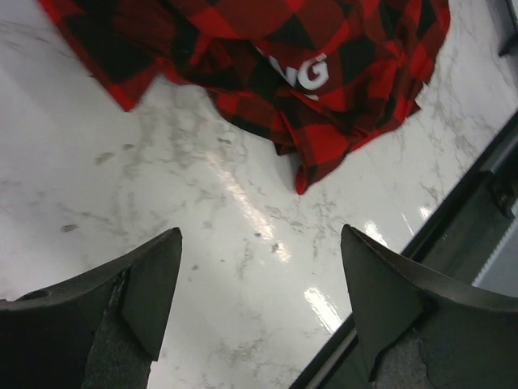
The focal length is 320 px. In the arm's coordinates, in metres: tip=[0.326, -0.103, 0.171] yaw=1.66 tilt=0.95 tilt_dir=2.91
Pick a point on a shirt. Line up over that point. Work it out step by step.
Shirt: at (324, 49)
Spot straight below the gripper: (191, 216)
Offset right in the picture ≈ 0.080 m
Offset up in the picture ≈ 0.129 m
Picture right, in the arm's axes = (cos(yaw), sin(yaw)) = (cos(1.66), sin(1.66)) = (-0.089, 0.996)
Picture up, in the arm's axes = (-sin(yaw), cos(yaw)) = (-0.996, -0.089)
Move = offset right × picture right + offset up × picture up = 0.080 × (-0.089, 0.996) + 0.129 × (-0.996, -0.089) = (-0.136, 0.068) m
Target = tip + move = (0.326, -0.103) + (-0.136, 0.068) = (0.190, -0.035) m
Distance to move = √((-0.136)² + 0.068²) = 0.152 m
Already lined up (within 0.02 m)? 0.152 ≥ 0.02, so no
